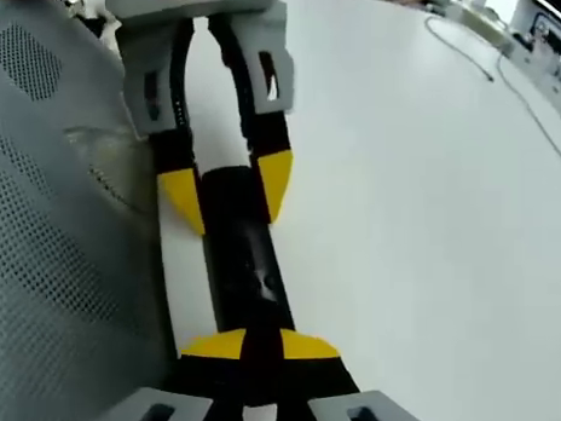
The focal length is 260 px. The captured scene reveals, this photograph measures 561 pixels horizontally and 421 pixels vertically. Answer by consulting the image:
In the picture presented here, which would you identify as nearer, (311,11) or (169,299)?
(169,299)

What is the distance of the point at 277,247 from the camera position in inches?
6.39

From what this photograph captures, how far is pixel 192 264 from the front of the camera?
0.153 metres

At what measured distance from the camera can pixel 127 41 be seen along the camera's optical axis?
87 mm

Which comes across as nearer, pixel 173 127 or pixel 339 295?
pixel 173 127

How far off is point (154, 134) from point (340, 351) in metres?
0.160

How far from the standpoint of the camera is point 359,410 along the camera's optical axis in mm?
49

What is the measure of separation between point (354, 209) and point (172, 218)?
0.426 feet

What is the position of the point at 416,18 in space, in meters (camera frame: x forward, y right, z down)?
(0.519, 0.421, -0.563)

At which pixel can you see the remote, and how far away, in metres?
[247,258], 0.140 metres

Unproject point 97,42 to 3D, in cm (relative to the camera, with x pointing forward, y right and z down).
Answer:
(15.0, -16.4, -15.5)

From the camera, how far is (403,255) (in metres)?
0.164

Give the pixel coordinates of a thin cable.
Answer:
(538,122)

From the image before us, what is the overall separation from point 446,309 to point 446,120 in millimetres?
223

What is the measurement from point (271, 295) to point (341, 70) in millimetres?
276

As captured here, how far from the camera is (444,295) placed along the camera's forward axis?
0.150 m

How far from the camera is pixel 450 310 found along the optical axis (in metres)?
0.144

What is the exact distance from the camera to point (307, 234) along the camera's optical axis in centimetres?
16.8

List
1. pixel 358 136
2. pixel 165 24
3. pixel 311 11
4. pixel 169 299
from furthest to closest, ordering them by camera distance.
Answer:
pixel 311 11, pixel 358 136, pixel 169 299, pixel 165 24
